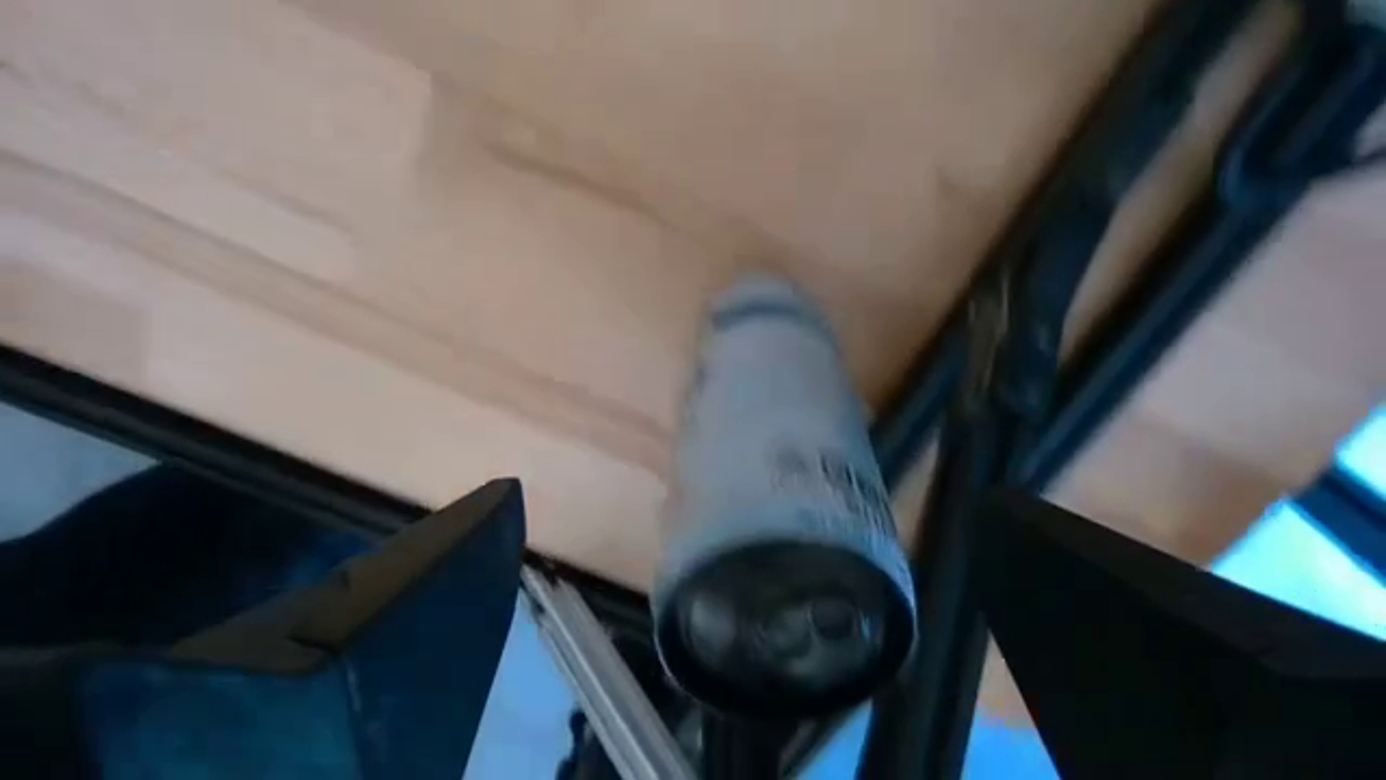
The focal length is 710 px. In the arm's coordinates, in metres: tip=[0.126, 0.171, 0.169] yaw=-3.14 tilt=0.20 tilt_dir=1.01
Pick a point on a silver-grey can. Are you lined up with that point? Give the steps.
Silver-grey can: pixel (780, 510)
Going straight down, the gripper lands at: (772, 201)
Error right in the image ≈ 0.005 m
Error up in the image ≈ -0.022 m
Image right, in the arm's axes = (cos(yaw), sin(yaw)) = (cos(-3.14), sin(-3.14)) = (-1.000, -0.002)
Image up, in the arm's axes = (-sin(yaw), cos(yaw)) = (0.002, -1.000)
Move = error right * image right + error up * image up = 0.005 * (-1.000, -0.002) + (-0.022) * (0.002, -1.000) = (-0.005, 0.022) m
Goal = tip + move = (0.126, 0.171) + (-0.005, 0.022) = (0.121, 0.193) m
Length of the move = sqrt((-0.005)^2 + 0.022^2) = 0.023 m
Lined up (within 0.02 m)? 0.023 >= 0.02, so no
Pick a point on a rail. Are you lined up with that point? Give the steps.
Rail: pixel (1040, 347)
Going straight down, the gripper lands at: (772, 201)
Error right in the image ≈ 0.092 m
Error up in the image ≈ -0.033 m
Image right, in the arm's axes = (cos(yaw), sin(yaw)) = (cos(-3.14), sin(-3.14)) = (-1.000, -0.002)
Image up, in the arm's axes = (-sin(yaw), cos(yaw)) = (0.002, -1.000)
Move = error right * image right + error up * image up = 0.092 * (-1.000, -0.002) + (-0.033) * (0.002, -1.000) = (-0.092, 0.033) m
Goal = tip + move = (0.126, 0.171) + (-0.092, 0.033) = (0.034, 0.204) m
Length of the move = sqrt((-0.092)^2 + 0.033^2) = 0.098 m
Lined up (within 0.02 m)? 0.098 >= 0.02, so no
